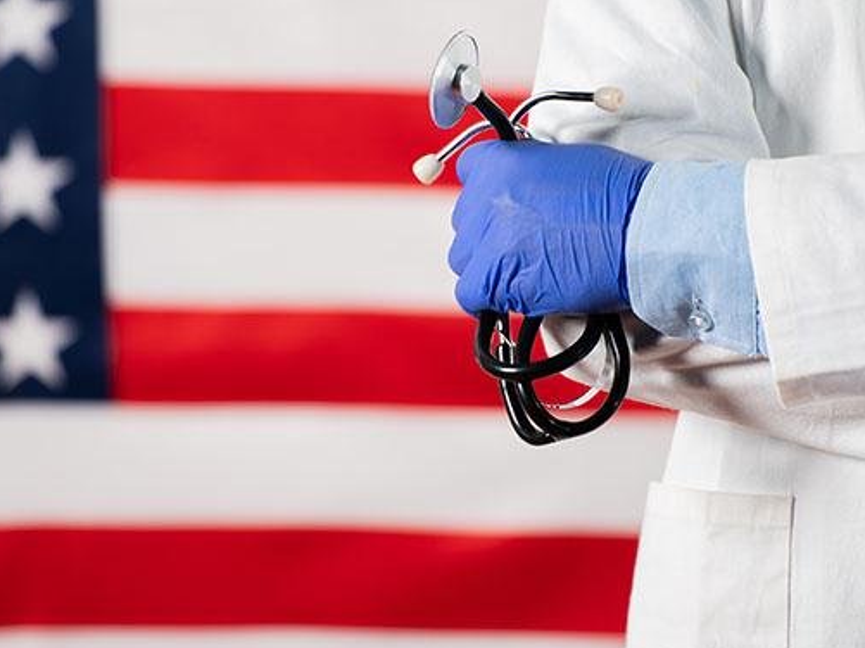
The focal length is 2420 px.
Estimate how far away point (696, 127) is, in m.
1.31
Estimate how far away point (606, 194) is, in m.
1.25
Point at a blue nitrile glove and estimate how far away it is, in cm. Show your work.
Pixel: (542, 227)
Edge pixels: (454, 270), (650, 170)
Size in the image = √((650 − 454)² + (270 − 170)²) = 220 px
Actual size ≈ 11.6 cm
Distance = focal length × actual size ÷ size in the image = 2420 × 11.6 ÷ 220 = 127.6 cm
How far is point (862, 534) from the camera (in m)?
1.34
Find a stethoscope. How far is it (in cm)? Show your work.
Pixel: (496, 325)
Edge pixels: (461, 31), (568, 436)
Size in the image = √((568 − 461)² + (436 − 31)²) = 419 px
Actual size ≈ 22.0 cm
Distance = focal length × actual size ÷ size in the image = 2420 × 22.0 ÷ 419 = 127.1 cm
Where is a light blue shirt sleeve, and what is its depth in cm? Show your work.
Pixel: (694, 256)
Edge pixels: (675, 163), (712, 344)
Size in the image = √((712 − 675)² + (344 − 163)²) = 185 px
Actual size ≈ 9.4 cm
Distance = focal length × actual size ÷ size in the image = 2420 × 9.4 ÷ 185 = 123.0 cm
